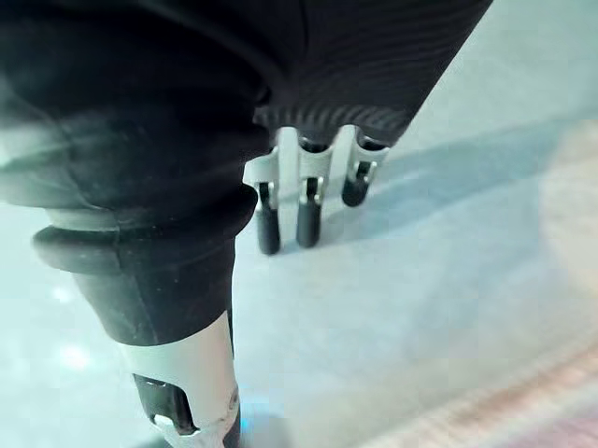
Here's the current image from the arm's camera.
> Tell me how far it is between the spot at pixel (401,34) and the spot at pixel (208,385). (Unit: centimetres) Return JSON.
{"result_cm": 10.2}
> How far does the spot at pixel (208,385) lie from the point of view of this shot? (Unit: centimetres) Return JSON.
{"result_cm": 7.7}
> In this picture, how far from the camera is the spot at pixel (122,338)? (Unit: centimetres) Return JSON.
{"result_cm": 6.6}
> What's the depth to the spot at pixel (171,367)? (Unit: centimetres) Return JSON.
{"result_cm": 6.9}
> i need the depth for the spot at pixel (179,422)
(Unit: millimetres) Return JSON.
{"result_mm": 78}
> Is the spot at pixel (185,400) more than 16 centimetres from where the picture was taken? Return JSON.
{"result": false}
